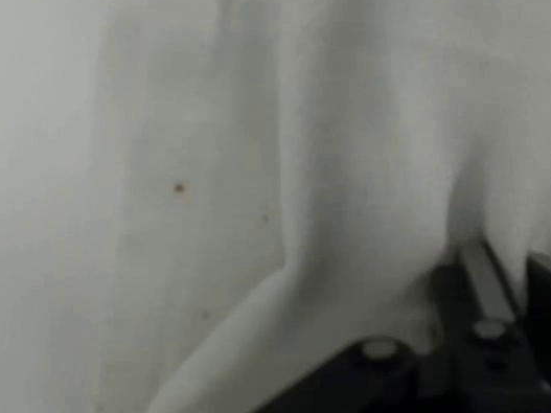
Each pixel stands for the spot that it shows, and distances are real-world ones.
The direct distance between the spot at pixel x=167, y=115 and the spot at pixel x=137, y=335 works out to two inches.
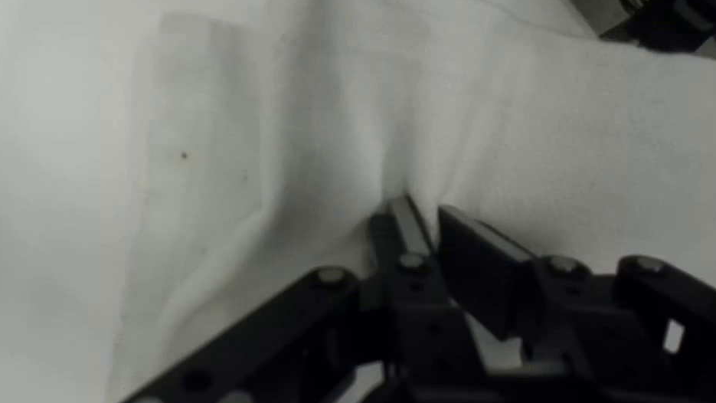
The direct distance between the spot at pixel x=175, y=70 and the spot at pixel x=263, y=326 works out to four inches.
